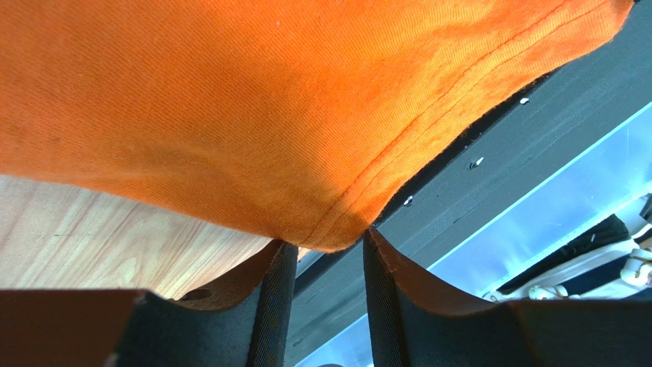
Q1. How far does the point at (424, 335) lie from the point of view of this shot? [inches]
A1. 2.0 in.

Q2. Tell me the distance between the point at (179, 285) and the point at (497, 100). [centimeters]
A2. 14.7 cm.

